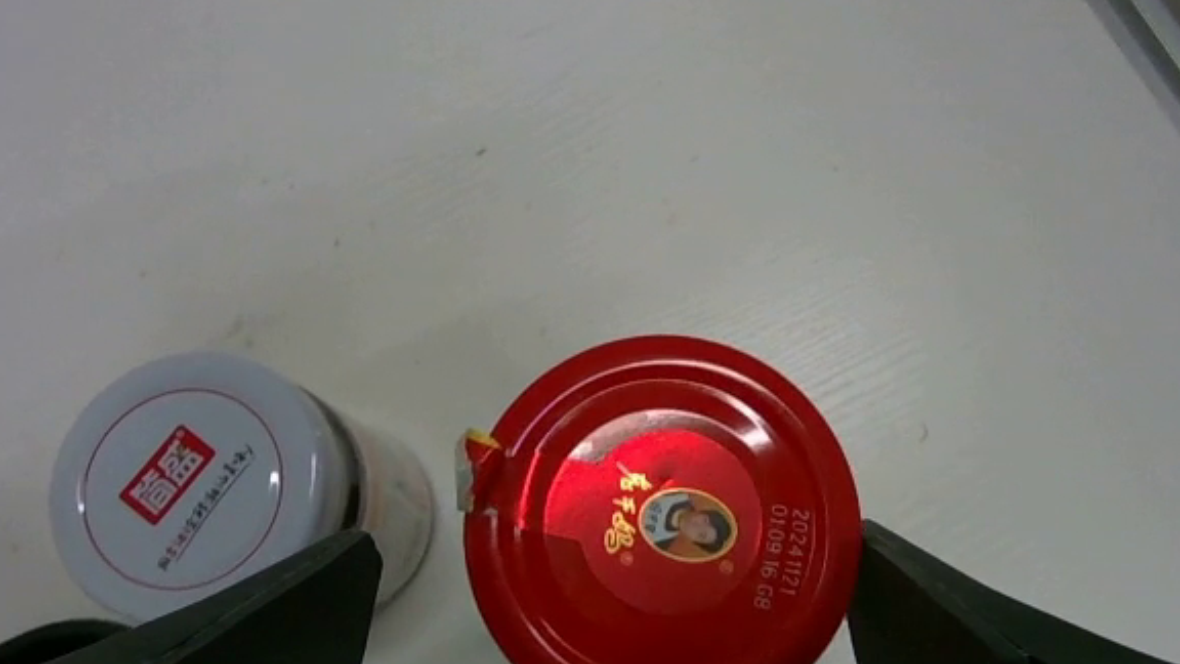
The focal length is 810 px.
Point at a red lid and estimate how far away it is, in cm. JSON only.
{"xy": [658, 499], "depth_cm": 13.4}
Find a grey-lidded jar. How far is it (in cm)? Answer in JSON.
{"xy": [203, 468], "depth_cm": 17.7}
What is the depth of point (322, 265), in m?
0.29
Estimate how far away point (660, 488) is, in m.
0.13
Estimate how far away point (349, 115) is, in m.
0.30
